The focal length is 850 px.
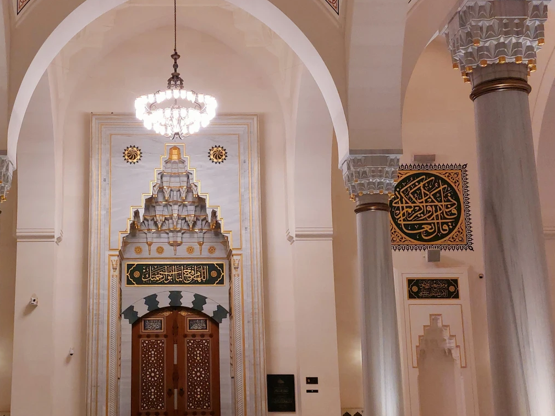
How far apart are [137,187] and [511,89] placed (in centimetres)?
666

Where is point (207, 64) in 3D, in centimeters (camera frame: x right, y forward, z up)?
(-92, 1092, 185)

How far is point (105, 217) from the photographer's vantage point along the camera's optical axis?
10.4 metres

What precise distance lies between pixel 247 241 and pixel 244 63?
91.3 inches

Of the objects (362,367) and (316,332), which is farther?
(316,332)

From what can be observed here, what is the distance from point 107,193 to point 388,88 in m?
4.41

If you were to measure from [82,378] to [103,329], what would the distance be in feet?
2.09

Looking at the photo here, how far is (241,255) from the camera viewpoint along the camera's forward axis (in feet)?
34.6

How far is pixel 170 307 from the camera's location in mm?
10422

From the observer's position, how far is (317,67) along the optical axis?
758 cm

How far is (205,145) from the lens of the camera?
10.8 metres

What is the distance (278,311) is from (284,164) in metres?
1.86

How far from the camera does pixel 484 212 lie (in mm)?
4479

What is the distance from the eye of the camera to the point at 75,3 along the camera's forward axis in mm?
7060

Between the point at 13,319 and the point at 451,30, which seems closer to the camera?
the point at 451,30

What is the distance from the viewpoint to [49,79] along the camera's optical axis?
9.29 meters

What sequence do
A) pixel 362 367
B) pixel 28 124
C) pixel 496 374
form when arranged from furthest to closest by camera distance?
pixel 28 124 → pixel 362 367 → pixel 496 374

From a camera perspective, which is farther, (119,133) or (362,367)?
(119,133)

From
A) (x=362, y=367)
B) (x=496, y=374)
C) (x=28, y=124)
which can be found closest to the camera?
(x=496, y=374)

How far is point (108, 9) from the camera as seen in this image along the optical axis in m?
7.66

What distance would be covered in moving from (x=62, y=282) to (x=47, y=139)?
1731 millimetres

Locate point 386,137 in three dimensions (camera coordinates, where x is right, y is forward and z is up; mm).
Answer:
(914, 7442, 601)

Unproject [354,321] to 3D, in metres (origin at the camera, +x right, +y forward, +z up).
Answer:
(0.94, 10.81, -1.42)
